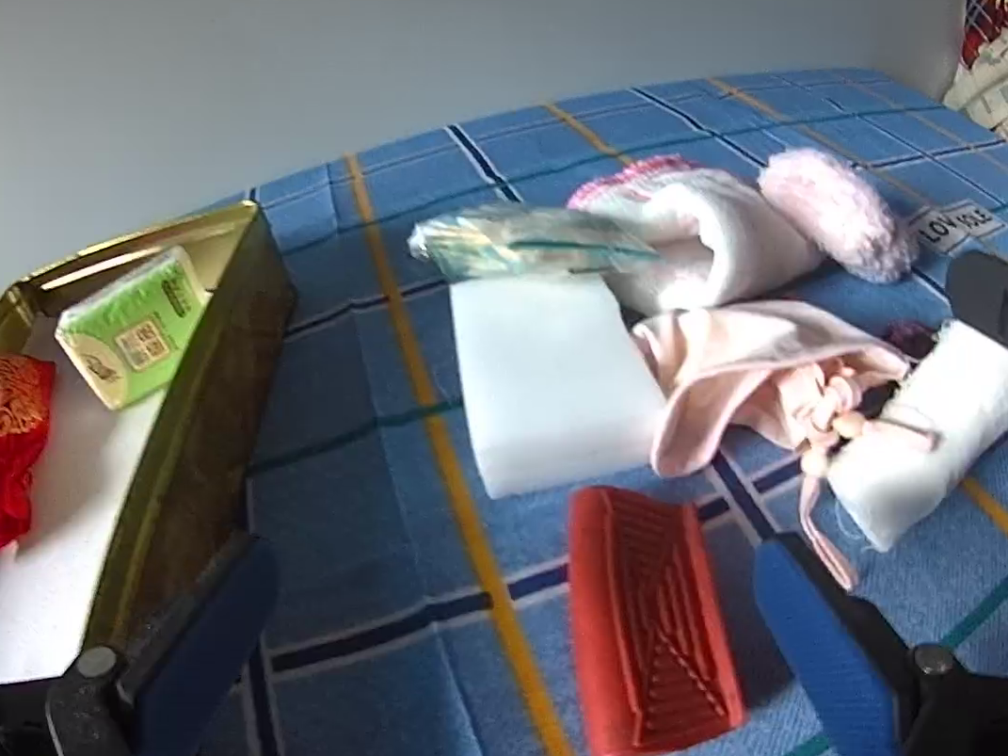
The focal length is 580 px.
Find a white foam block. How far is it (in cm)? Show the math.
Location: (565, 403)
Edge pixels: (462, 392), (640, 358)
Span in the image = √((640 − 462)² + (392 − 358)²) = 181 px
Physical span ≈ 5.6 cm
Distance = focal length × physical span ÷ span in the image = 580 × 5.6 ÷ 181 = 17.9 cm
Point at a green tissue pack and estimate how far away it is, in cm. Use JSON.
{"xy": [125, 335], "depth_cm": 20.3}
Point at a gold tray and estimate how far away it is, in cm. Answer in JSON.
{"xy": [183, 496], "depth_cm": 15.0}
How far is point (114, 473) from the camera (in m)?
0.194
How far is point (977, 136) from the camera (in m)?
0.357
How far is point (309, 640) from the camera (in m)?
0.147
